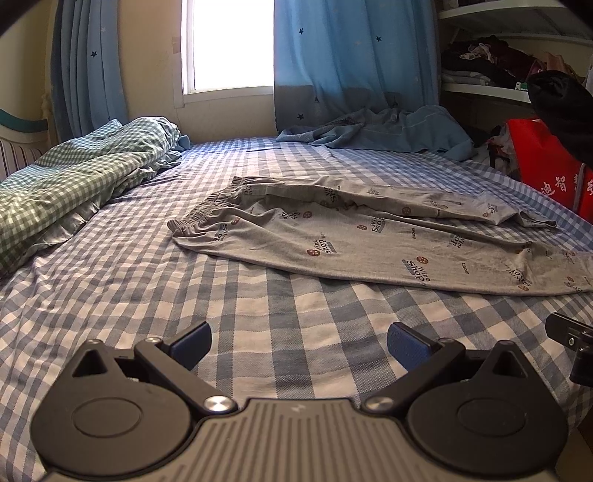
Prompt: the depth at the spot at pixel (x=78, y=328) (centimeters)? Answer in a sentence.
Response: The spot at pixel (x=78, y=328) is at a depth of 22.8 centimeters.

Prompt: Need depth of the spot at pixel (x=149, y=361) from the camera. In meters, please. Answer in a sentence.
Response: The camera is separated from the spot at pixel (x=149, y=361) by 0.071 meters.

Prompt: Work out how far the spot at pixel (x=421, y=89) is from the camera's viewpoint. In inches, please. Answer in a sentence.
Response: Relative to the camera, the spot at pixel (x=421, y=89) sits at a depth of 48.2 inches.

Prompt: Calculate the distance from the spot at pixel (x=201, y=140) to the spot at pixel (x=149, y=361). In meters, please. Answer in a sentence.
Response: As the crow flies, the spot at pixel (x=201, y=140) to the spot at pixel (x=149, y=361) is 1.462 meters.

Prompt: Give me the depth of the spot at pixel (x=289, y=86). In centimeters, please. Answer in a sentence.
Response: The spot at pixel (x=289, y=86) is at a depth of 122.2 centimeters.

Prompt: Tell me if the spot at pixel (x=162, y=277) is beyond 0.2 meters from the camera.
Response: Yep

